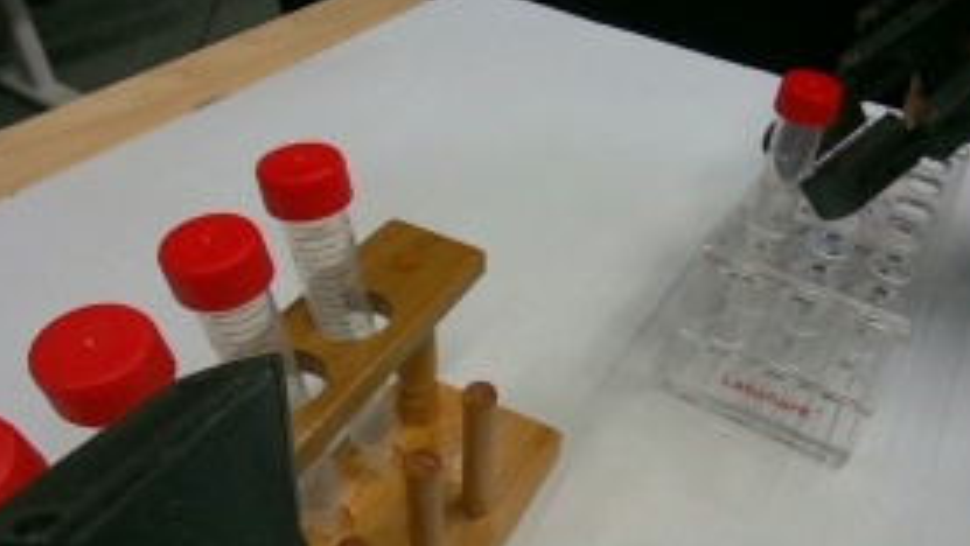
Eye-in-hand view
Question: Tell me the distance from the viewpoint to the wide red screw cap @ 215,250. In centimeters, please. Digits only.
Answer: 15.5

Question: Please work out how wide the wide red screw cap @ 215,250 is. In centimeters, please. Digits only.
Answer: 2.0

